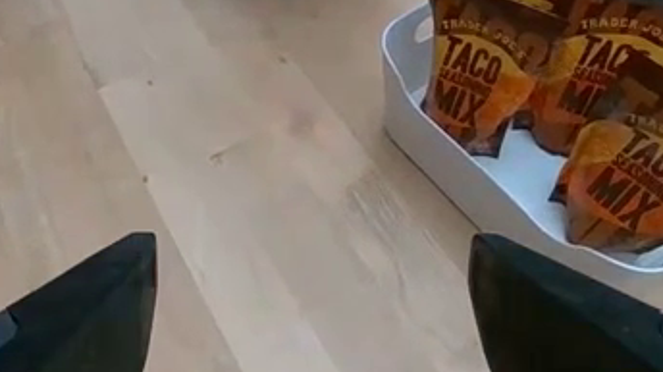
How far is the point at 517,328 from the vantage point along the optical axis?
94 millimetres

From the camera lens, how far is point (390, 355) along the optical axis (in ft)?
1.175

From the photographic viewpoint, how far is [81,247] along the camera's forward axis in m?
0.383

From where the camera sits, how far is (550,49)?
33.1cm

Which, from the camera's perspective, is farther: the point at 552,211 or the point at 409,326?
the point at 552,211

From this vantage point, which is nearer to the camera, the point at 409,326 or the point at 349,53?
the point at 409,326

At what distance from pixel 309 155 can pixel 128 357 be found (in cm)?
34.0

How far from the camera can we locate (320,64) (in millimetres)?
464

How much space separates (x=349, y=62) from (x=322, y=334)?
20.5cm

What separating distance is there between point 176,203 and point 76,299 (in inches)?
13.17

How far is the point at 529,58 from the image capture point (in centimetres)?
34.2

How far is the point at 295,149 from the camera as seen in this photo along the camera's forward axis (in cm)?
42.5

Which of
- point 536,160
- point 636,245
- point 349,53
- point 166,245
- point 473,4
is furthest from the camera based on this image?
point 349,53

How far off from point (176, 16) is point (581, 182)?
319 millimetres

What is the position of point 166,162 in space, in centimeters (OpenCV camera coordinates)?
(-11.3, -1.6, 41.7)

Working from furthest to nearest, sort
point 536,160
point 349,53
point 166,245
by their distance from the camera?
point 349,53, point 536,160, point 166,245

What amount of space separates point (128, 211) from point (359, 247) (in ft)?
0.494

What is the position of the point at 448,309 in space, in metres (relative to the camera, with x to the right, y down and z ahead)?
(0.065, 0.070, 0.373)

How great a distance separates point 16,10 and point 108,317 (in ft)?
1.645

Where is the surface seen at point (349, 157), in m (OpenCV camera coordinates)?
(0.011, -0.020, 0.424)

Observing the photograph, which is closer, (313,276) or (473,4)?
(473,4)

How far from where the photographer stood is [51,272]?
37.3cm

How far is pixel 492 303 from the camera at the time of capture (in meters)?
0.101
